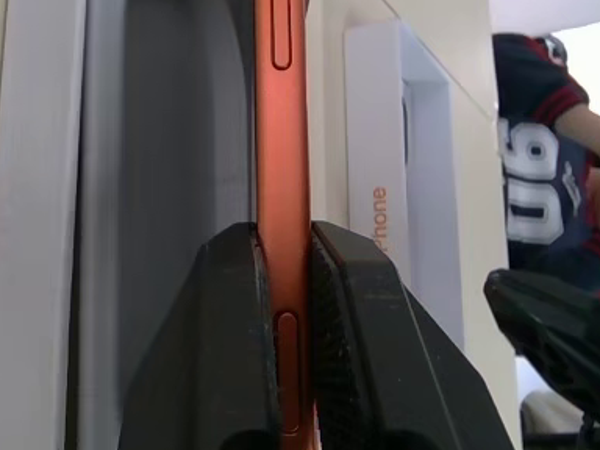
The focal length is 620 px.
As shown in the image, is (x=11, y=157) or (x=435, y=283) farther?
(x=435, y=283)

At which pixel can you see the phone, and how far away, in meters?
[282,44], 0.095 meters

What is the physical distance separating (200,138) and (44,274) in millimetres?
66

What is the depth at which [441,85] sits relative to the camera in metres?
0.359

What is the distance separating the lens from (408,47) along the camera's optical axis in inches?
12.21

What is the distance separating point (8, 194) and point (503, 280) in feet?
0.529

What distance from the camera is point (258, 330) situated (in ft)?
0.223

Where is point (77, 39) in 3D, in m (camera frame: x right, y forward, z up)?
(-0.042, 0.112, 0.035)

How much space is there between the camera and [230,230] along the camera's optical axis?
0.300ft

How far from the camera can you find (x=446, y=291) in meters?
0.344

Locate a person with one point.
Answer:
(577, 186)

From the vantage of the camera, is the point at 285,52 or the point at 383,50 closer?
the point at 285,52

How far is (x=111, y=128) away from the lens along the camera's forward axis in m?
0.120

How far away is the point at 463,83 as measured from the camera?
1.750 ft

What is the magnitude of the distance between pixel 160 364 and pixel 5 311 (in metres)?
0.053

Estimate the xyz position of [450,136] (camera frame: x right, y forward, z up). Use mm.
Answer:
(83, 356, 50)

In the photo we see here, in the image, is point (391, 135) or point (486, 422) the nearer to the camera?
point (486, 422)

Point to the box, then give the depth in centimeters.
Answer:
[52, 125], 10.9 centimeters

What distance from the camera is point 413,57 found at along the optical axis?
1.067ft
